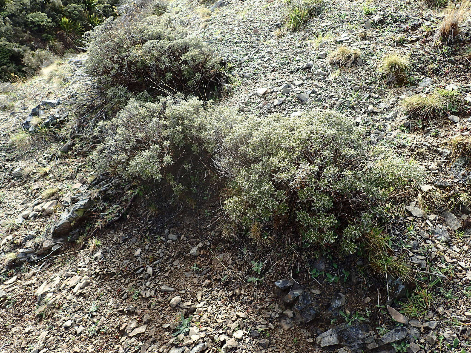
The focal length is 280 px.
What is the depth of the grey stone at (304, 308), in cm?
238.3
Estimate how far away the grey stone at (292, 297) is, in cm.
244.3
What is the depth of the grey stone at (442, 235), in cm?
250.8
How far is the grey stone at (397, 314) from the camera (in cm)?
218.2
